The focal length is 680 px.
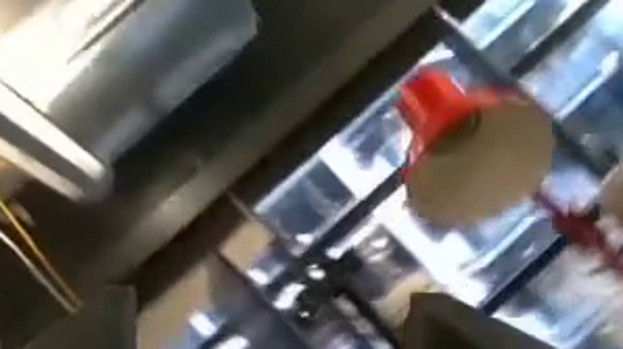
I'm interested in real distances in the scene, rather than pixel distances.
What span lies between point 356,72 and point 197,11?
2.805 ft

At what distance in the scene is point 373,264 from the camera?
3418 millimetres

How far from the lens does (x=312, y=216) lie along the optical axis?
3263 mm

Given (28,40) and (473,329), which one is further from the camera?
(28,40)

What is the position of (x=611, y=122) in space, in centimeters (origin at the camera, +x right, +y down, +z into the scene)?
(142.5, -24.9, 352.1)

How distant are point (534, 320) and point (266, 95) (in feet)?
5.846

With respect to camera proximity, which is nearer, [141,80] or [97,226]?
[141,80]

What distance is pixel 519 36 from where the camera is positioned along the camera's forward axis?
11.472 feet

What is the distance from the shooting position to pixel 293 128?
3145mm

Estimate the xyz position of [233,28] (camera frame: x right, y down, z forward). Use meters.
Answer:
(-0.329, -0.598, 2.786)

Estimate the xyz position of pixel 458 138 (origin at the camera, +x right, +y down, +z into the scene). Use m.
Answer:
(0.113, -0.028, 0.560)

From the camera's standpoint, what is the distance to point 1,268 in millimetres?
2769

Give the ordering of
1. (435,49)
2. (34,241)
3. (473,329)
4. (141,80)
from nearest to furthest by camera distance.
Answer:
(473,329), (141,80), (34,241), (435,49)

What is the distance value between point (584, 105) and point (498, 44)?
0.508 m

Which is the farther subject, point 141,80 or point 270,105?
point 270,105

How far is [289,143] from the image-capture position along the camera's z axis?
3.185 meters

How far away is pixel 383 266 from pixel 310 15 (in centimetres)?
126.2

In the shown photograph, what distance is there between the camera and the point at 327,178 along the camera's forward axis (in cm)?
328.2

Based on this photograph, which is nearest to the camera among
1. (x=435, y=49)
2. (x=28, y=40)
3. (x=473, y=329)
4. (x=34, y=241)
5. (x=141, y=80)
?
(x=473, y=329)

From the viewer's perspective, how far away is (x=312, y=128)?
3204 millimetres

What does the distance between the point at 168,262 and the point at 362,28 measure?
139.4 centimetres

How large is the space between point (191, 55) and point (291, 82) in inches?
22.76

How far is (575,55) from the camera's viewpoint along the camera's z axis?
11.586ft
